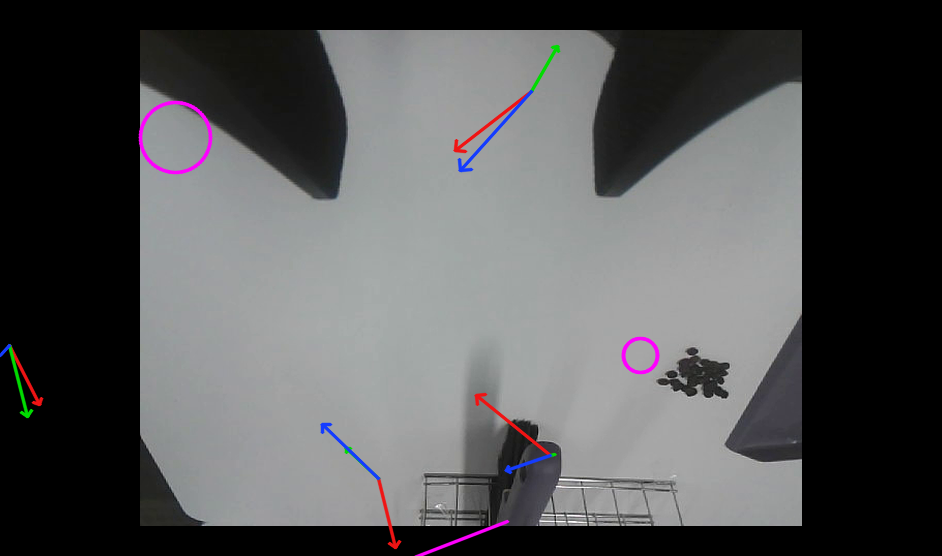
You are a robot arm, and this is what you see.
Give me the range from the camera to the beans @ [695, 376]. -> 45.7 centimeters.
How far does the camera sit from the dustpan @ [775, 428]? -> 49.1 centimeters.
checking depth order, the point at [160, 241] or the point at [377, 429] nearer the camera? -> The point at [160, 241].
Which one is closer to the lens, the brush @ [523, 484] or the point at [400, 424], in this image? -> The brush @ [523, 484].
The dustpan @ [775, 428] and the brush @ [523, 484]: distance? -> 23.6 centimeters.
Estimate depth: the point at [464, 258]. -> 37.9 centimeters.
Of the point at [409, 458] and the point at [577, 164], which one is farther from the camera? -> The point at [409, 458].
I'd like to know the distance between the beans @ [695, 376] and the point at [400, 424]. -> 22.3 centimeters.
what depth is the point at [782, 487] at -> 54.2 centimeters.
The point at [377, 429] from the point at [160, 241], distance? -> 21.3 centimeters.
